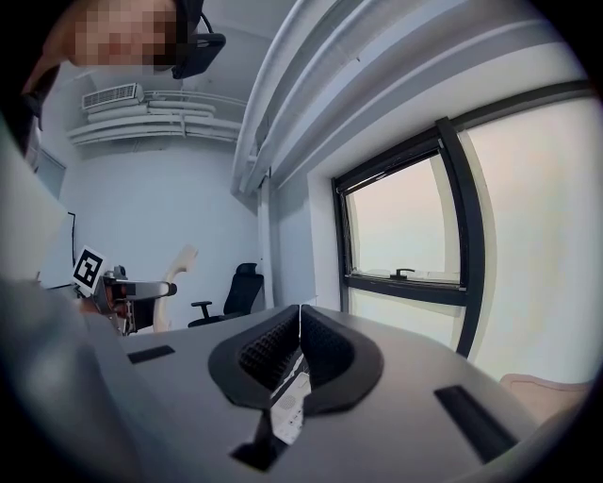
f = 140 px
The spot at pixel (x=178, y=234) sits 1.514 m from the camera.
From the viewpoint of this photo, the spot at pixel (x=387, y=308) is 0.886 m away.
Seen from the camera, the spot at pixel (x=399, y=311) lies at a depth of 0.808 m.
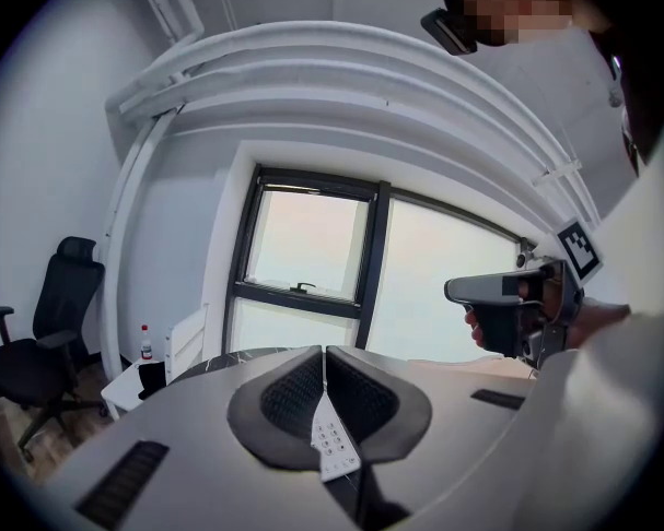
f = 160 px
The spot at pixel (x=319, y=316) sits 1.109 m from the camera.
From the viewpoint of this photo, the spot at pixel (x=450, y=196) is 1.015 m away.
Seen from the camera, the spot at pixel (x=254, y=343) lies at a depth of 1.083 m.
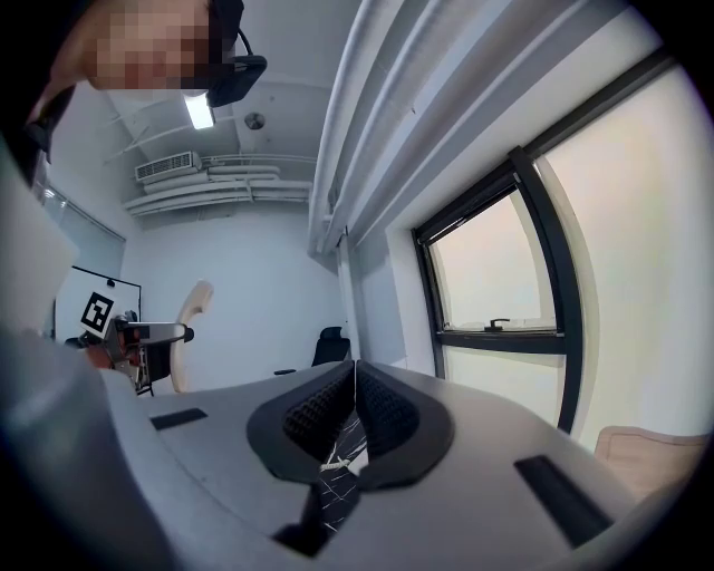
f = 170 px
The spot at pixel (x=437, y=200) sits 0.968 m from the camera.
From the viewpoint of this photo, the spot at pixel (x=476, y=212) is 0.822 m away.
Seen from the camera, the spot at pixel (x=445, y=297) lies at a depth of 1.217 m.
